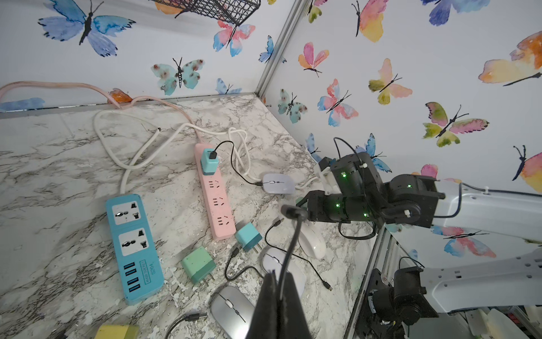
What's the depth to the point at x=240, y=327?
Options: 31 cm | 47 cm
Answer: 31 cm
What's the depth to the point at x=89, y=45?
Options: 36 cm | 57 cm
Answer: 36 cm
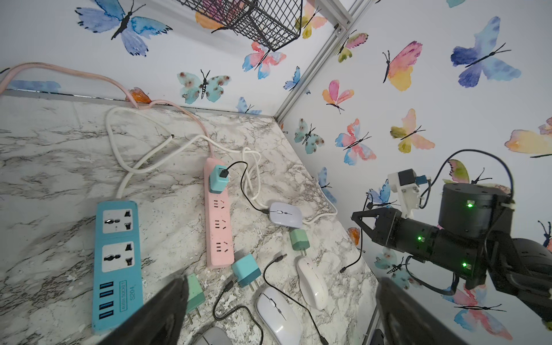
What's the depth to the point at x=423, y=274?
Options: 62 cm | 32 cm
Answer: 62 cm
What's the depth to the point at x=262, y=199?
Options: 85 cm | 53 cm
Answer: 53 cm
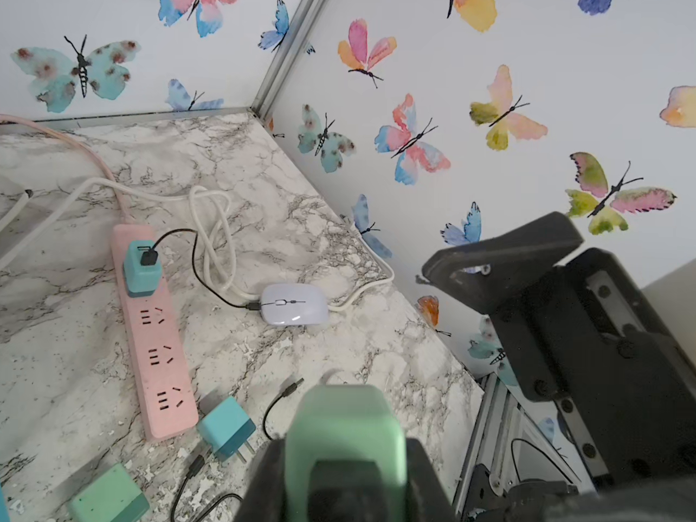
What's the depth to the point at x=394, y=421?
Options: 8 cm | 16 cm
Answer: 8 cm
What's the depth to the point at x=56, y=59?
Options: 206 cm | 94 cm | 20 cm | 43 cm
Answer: 43 cm
